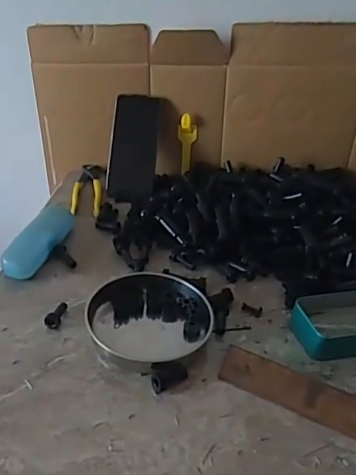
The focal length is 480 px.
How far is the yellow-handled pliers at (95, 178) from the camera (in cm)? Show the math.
Edge pixels: (100, 165), (94, 217)
True size across the view ~ 8.8 cm
Size in the image = sqrt((100 - 94)**2 + (217 - 165)**2) = 52 px
Distance from the camera = focal length * true size / size in the image = 480 * 8.8 / 52 = 81.2 cm
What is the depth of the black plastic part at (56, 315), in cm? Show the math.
Edge pixels: (63, 302), (49, 329)
True size across the view ~ 3.5 cm
Size in the image = sqrt((63 - 49)**2 + (329 - 302)**2) = 30 px
Distance from the camera = focal length * true size / size in the image = 480 * 3.5 / 30 = 56.0 cm
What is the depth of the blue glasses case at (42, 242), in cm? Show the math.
Edge pixels: (67, 208), (7, 276)
True size across the view ~ 12.4 cm
Size in the image = sqrt((67 - 7)**2 + (276 - 208)**2) = 91 px
Distance from the camera = focal length * true size / size in the image = 480 * 12.4 / 91 = 65.4 cm
